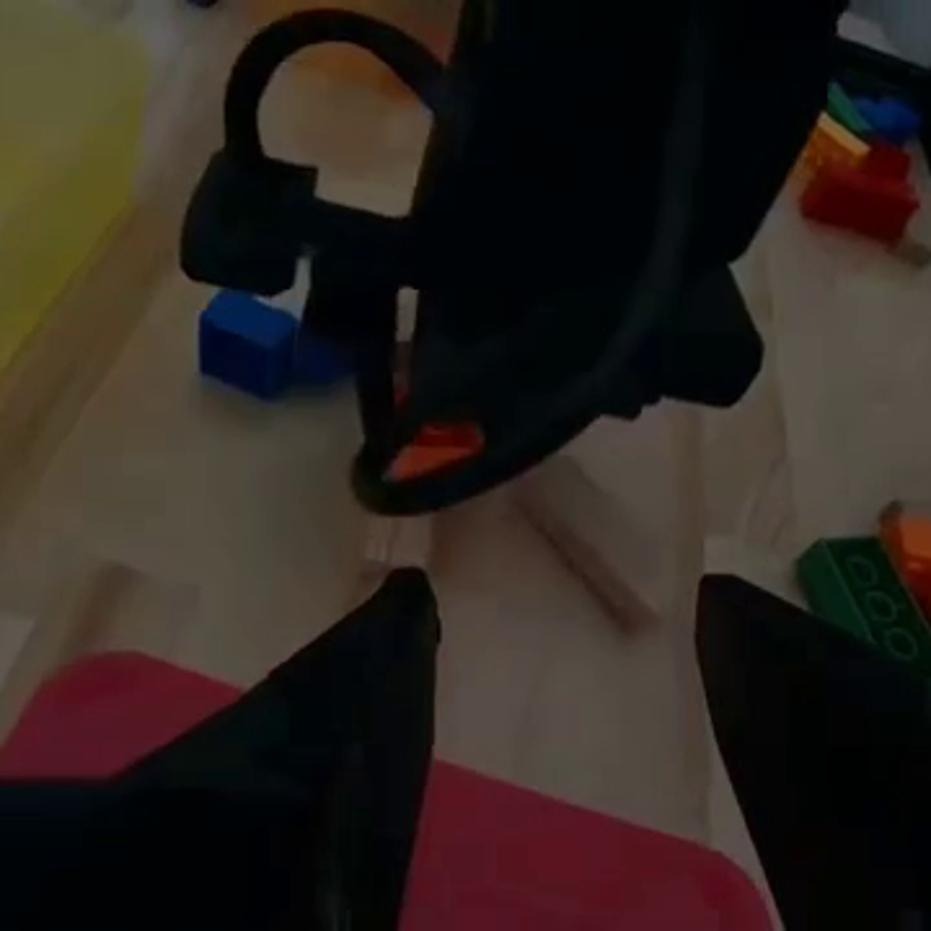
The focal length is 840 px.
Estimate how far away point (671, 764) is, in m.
0.295
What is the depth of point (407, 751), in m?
0.084
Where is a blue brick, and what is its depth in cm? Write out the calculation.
Location: (246, 332)
Edge pixels: (200, 323), (290, 362)
Apparent size = √((290 − 200)² + (362 − 323)²) = 98 px
Physical size ≈ 3.6 cm
Distance from the camera = focal length × physical size / apparent size = 840 × 3.6 / 98 = 30.9 cm
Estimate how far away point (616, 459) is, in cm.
37.1
